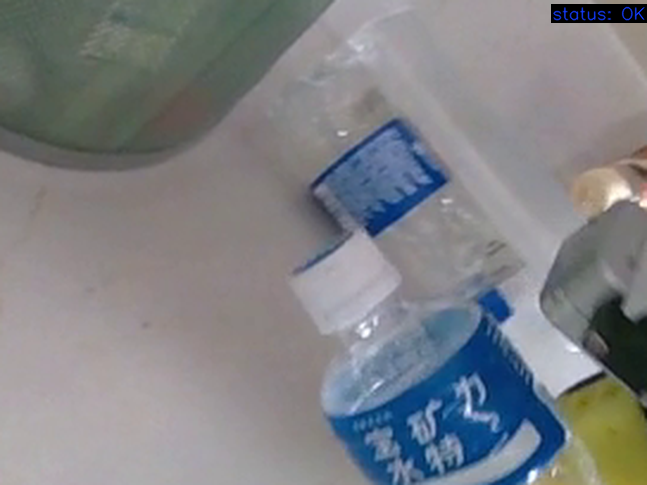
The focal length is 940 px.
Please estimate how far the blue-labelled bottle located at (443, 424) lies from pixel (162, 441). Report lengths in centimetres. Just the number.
14.5

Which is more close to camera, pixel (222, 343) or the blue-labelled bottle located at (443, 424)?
blue-labelled bottle located at (443, 424)

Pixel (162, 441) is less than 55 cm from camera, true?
Yes.

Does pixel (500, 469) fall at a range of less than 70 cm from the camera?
Yes.

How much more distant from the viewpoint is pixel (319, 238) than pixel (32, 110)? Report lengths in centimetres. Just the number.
10.3

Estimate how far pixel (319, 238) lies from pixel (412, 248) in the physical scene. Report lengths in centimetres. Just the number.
4.9

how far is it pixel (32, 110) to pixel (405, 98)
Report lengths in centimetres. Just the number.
20.6

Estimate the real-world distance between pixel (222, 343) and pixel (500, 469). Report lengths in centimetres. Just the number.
17.2

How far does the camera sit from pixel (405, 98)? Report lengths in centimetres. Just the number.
50.4

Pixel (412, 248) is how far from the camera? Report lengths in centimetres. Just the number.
46.8

